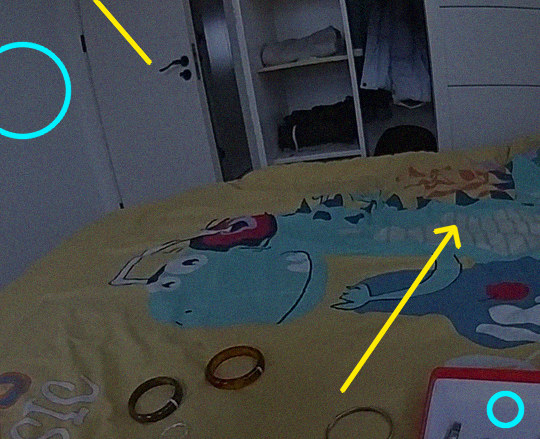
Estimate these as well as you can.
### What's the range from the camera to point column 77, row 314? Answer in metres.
about 0.82 m

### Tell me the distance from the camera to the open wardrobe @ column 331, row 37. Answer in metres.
about 1.80 m

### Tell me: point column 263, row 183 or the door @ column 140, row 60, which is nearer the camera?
point column 263, row 183

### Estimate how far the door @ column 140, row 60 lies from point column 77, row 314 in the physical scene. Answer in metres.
about 1.71 m

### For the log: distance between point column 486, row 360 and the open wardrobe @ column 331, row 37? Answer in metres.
about 1.60 m

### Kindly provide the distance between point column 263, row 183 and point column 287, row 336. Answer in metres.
about 0.78 m

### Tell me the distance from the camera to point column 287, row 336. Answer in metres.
about 0.61 m

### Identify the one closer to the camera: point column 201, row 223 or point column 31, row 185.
point column 201, row 223

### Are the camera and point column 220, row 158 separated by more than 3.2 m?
no

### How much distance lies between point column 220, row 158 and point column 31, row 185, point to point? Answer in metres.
about 0.98 m

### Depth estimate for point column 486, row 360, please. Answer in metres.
about 0.47 m

